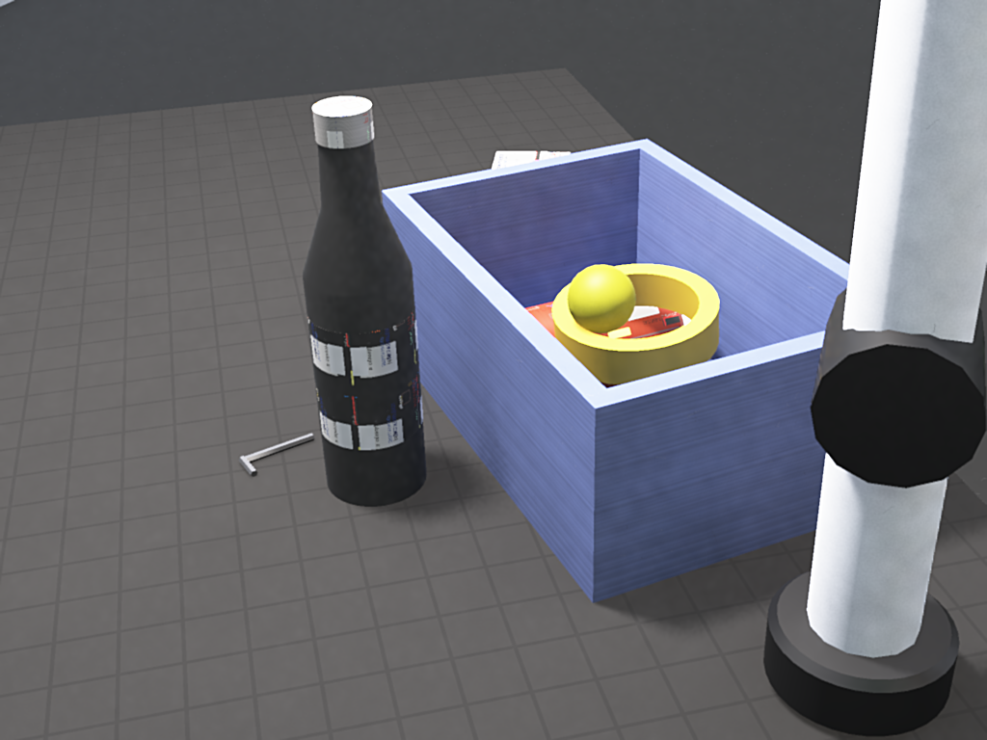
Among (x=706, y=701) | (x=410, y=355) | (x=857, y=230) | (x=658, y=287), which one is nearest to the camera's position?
(x=857, y=230)

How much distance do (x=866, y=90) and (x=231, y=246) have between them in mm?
2773

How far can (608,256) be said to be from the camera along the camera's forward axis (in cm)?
92.6

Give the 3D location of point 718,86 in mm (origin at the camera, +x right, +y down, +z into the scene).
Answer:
(621, -783, 3525)

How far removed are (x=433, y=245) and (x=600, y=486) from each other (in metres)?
0.21

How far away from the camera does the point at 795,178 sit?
9.647 ft

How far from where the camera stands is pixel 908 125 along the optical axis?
45.5 centimetres

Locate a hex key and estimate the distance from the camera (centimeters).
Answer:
(272, 451), 79.0 centimeters

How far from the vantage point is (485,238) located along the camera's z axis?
2.874 ft

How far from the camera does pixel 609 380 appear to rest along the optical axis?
0.73 m

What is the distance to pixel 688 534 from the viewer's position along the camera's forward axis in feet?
2.20

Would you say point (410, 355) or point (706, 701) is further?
point (410, 355)

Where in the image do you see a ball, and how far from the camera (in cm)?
[601,299], 72.3 cm

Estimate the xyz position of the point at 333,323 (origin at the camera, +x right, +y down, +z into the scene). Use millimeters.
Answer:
(-85, -25, 684)

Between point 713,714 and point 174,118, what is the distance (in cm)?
96.4

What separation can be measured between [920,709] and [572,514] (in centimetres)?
19.2

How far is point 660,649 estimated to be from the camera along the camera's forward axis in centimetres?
63.3

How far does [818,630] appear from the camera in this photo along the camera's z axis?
1.928 feet

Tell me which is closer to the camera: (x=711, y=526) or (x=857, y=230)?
(x=857, y=230)
